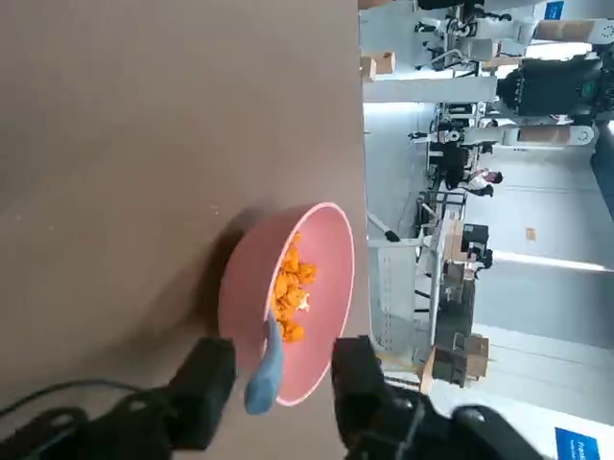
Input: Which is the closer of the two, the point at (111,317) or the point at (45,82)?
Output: The point at (45,82)
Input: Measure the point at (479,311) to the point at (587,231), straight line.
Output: 257 centimetres
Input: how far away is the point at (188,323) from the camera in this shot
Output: 22 centimetres
